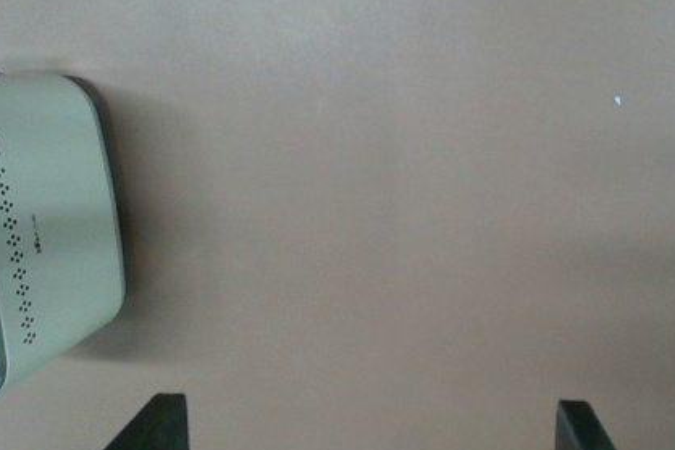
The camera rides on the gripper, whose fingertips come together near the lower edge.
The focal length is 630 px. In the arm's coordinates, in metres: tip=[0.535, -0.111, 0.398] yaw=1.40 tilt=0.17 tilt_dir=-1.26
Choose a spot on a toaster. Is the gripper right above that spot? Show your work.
Toaster: pixel (7, 262)
Spot straight below the gripper: (467, 192)
Error right in the image ≈ -0.332 m
Error up in the image ≈ -0.028 m
Image right, in the arm's axes = (cos(yaw), sin(yaw)) = (cos(1.40), sin(1.40)) = (0.170, 0.985)
Image up, in the arm's axes = (-sin(yaw), cos(yaw)) = (-0.985, 0.170)
Move = error right × image right + error up × image up = -0.332 × (0.170, 0.985) + (-0.028) × (-0.985, 0.170) = (-0.029, -0.332) m
New position = tip + move = (0.535, -0.111) + (-0.029, -0.332) = (0.506, -0.443) m
Distance to move = √((-0.029)² + (-0.332)²) = 0.333 m
Lined up (within 0.02 m)? 0.333 ≥ 0.02, so no
